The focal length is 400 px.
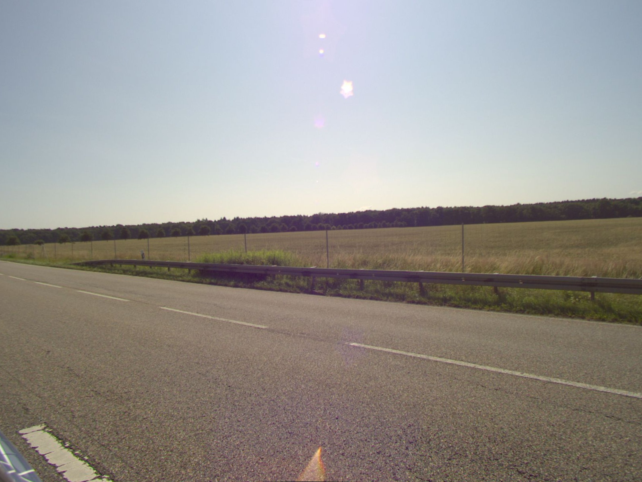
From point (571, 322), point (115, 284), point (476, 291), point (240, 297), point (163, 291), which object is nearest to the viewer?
point (571, 322)

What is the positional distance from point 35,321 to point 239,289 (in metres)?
7.03

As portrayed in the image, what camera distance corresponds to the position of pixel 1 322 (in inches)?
327

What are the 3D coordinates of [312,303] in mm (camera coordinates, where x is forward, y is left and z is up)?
(10886, 238, -1634)

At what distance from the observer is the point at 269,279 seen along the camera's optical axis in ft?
50.2

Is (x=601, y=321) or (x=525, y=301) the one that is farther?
(x=525, y=301)

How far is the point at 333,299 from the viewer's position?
11767 mm

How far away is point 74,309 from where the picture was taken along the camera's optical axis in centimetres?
1020

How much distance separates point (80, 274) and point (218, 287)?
515 inches

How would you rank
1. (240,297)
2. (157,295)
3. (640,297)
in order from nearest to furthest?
(640,297) → (240,297) → (157,295)

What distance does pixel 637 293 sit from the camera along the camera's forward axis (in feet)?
26.3

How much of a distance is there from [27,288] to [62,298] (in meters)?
4.72

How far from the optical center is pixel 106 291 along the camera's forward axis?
14509mm

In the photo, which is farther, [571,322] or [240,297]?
[240,297]

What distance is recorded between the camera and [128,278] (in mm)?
20519

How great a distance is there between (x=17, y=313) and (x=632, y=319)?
13.4 metres

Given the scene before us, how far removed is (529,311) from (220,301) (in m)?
7.84

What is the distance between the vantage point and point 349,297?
11.7m

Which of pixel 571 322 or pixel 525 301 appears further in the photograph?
pixel 525 301

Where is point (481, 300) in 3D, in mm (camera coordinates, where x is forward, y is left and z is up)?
(9745, -3867, -1389)

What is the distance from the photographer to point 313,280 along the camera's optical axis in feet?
45.0

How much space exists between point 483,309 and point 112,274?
20.6 m

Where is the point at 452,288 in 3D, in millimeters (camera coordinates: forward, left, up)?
(10940, -3544, -1257)
